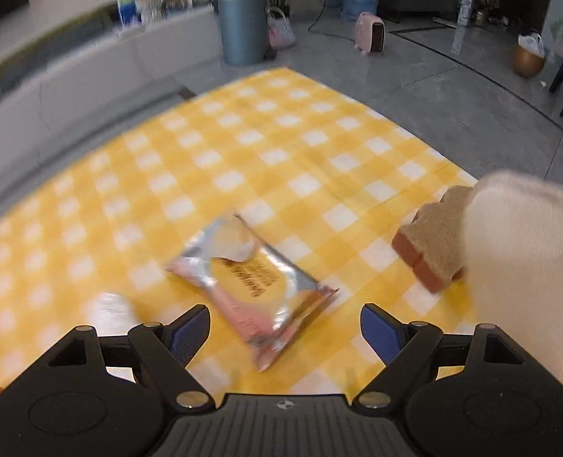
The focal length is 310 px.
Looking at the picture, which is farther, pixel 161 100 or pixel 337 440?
pixel 161 100

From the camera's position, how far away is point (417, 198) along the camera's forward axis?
0.296 metres

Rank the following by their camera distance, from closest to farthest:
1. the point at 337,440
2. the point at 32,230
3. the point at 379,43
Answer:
the point at 337,440 < the point at 32,230 < the point at 379,43

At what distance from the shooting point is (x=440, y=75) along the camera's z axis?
4.664 feet

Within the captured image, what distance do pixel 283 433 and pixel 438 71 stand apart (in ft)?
6.308

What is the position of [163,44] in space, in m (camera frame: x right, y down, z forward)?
(-0.587, -0.918, 1.275)

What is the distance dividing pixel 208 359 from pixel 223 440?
17.4 cm

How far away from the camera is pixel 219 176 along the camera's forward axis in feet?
1.059

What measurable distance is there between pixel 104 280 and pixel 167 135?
0.697 feet

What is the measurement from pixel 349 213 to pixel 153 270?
18.4 centimetres

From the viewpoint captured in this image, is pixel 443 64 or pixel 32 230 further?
pixel 443 64

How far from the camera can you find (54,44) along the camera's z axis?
106.1 cm

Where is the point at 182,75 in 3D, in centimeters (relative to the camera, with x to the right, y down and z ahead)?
(-51.2, -78.8, 141.5)

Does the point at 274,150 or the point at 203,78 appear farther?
the point at 203,78

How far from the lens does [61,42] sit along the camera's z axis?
3.559ft

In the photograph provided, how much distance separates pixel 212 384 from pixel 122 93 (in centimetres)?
154.8

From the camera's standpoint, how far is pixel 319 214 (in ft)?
0.940

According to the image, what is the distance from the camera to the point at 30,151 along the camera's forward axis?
112.3cm

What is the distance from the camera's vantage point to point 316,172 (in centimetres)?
32.2

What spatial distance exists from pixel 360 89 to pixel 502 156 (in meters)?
0.678

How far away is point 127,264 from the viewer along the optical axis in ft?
0.852

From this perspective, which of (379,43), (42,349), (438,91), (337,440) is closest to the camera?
(337,440)

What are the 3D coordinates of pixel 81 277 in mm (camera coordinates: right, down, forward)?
(-190, 45, 251)
